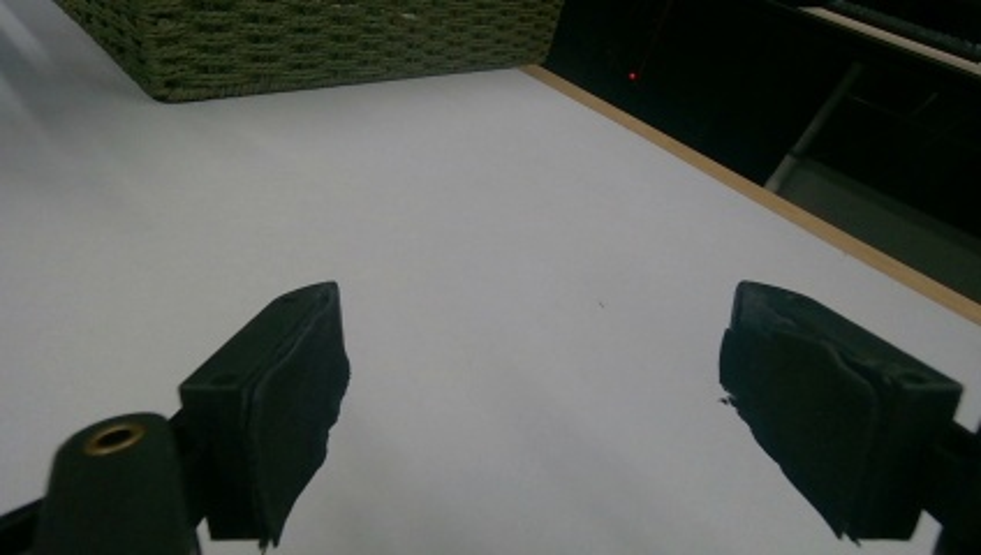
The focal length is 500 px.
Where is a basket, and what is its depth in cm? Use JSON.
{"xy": [200, 49], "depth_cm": 28.7}
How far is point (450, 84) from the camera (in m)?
0.419
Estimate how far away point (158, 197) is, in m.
0.228
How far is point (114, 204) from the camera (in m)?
0.218
